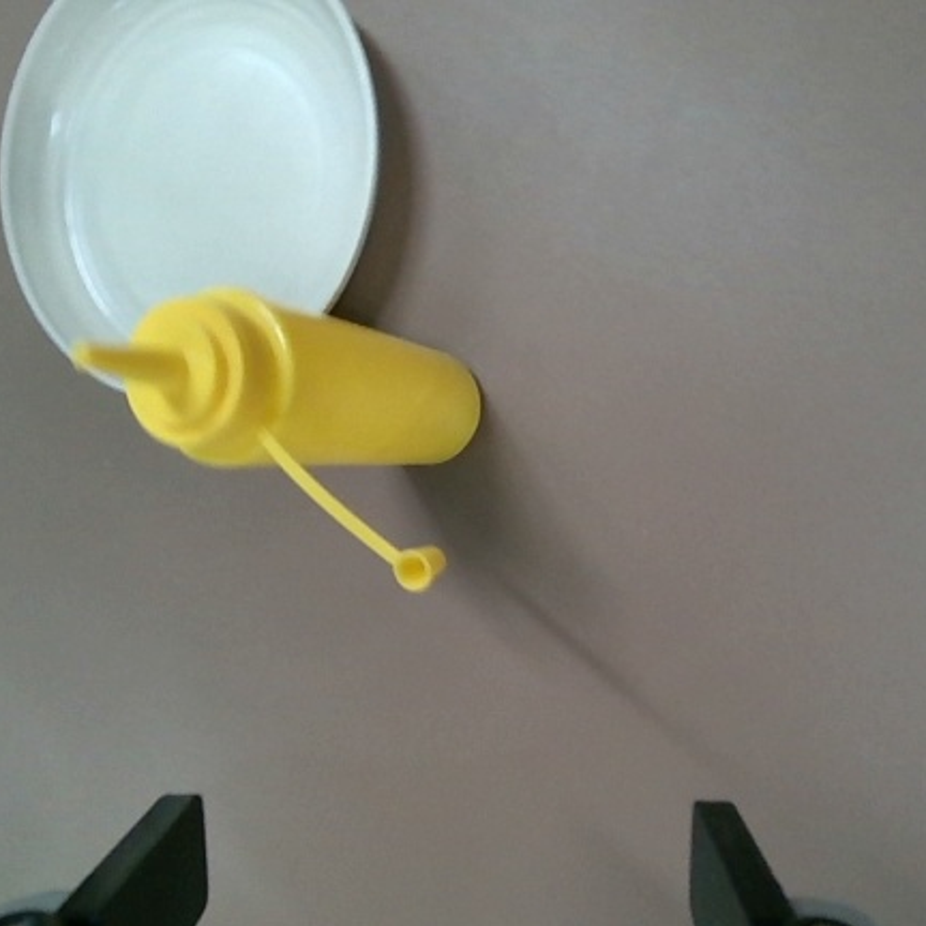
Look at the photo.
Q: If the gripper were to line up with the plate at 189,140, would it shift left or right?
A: left
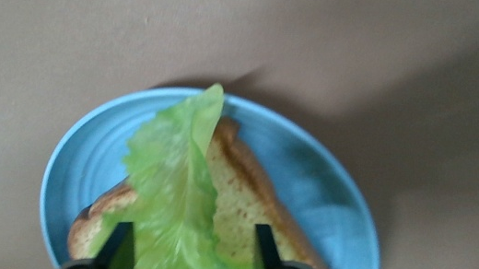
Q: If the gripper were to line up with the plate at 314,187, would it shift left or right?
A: right
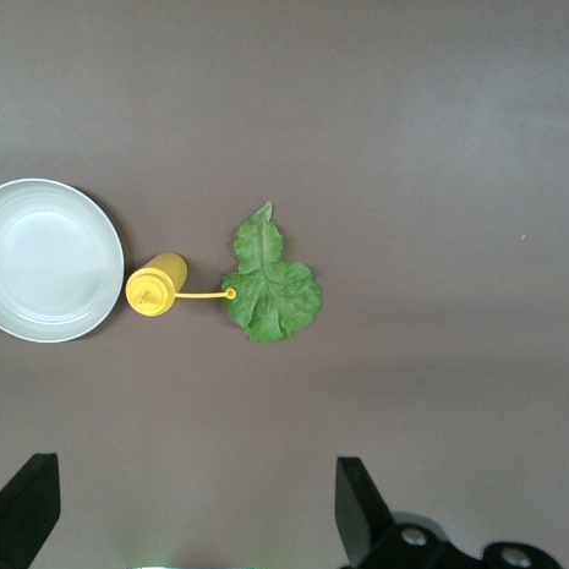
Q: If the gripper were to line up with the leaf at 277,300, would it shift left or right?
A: right
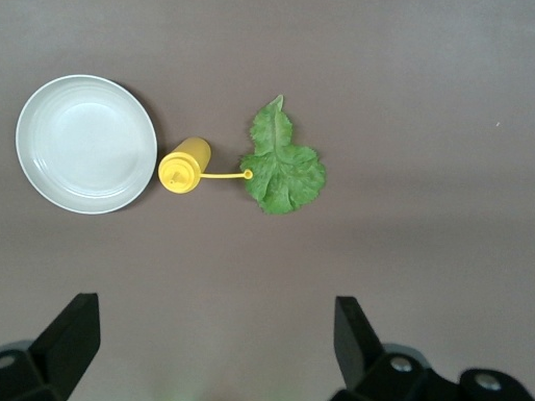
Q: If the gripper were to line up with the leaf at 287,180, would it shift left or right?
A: right
